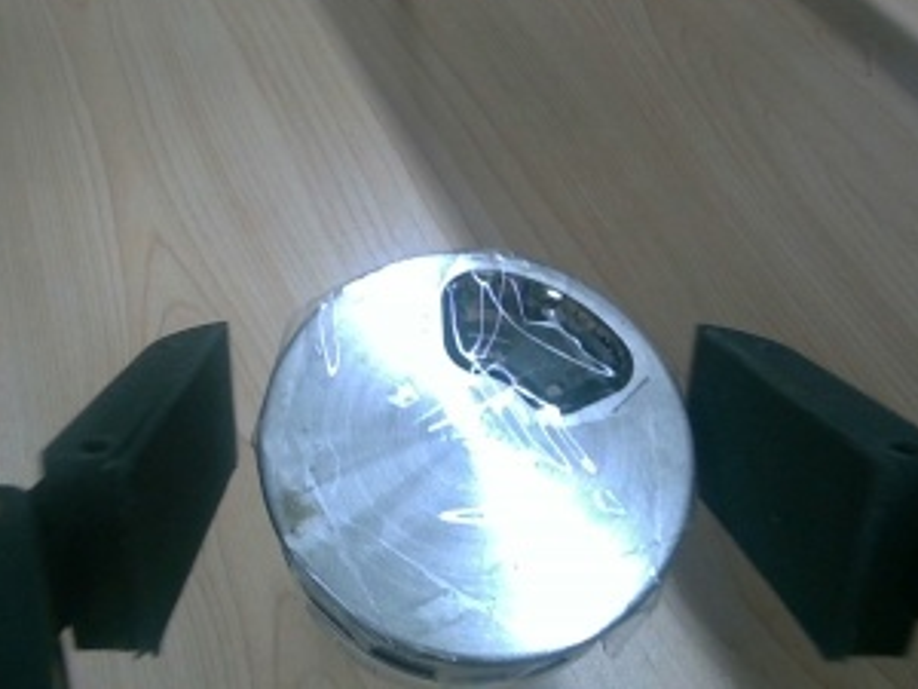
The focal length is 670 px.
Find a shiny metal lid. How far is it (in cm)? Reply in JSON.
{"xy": [426, 564], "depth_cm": 8.4}
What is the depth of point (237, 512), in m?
0.245
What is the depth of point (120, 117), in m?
0.360
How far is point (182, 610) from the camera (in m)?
0.228
